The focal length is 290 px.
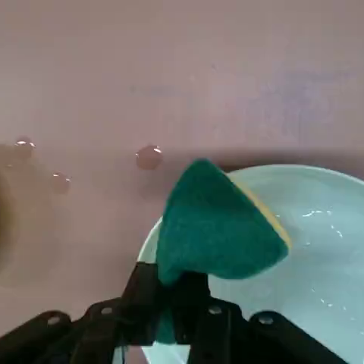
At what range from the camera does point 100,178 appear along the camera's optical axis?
0.21 metres

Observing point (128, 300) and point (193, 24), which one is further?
point (193, 24)

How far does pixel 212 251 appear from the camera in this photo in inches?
5.13

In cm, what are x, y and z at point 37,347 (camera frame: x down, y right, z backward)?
(4.9, -4.3, -8.7)

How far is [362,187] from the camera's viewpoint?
148mm

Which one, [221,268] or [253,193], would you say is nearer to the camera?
[221,268]

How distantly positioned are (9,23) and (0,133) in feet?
0.26

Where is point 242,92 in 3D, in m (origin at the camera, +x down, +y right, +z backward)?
(-0.053, 0.036, -0.173)

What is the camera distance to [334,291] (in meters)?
0.17

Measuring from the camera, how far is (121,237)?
0.21 m

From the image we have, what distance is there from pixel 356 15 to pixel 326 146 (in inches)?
2.74

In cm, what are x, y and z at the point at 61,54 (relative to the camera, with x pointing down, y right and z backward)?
(-8.6, -8.2, -20.1)

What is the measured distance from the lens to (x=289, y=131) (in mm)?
169

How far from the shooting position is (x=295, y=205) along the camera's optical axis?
169 mm

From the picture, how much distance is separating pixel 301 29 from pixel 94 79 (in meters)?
0.13

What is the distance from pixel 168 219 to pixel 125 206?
0.257 feet

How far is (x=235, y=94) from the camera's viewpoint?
0.570 feet

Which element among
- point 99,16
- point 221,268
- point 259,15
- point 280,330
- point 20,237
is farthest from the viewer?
point 20,237

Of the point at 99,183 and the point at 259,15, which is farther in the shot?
the point at 99,183

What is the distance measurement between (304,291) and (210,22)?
0.17m

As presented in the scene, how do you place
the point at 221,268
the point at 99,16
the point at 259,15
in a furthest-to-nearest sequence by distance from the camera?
the point at 99,16 > the point at 259,15 > the point at 221,268

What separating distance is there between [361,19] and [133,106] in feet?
0.45

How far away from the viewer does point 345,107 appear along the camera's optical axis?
159mm
